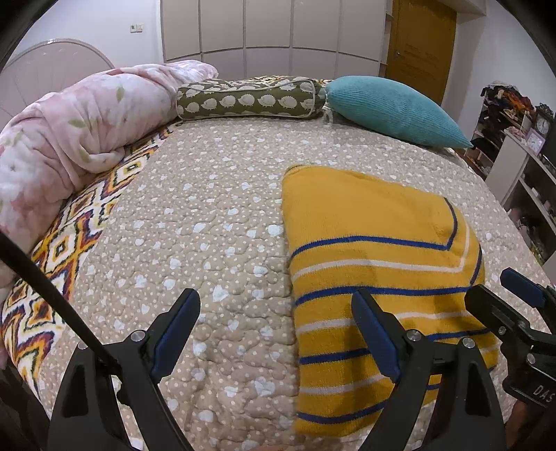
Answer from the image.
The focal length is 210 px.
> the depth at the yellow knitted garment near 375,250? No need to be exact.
Roughly 15 centimetres from the viewpoint.
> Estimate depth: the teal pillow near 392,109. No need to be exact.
The teal pillow near 392,109 sits about 40 centimetres away.
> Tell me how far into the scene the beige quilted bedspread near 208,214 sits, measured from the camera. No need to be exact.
27 centimetres, roughly.
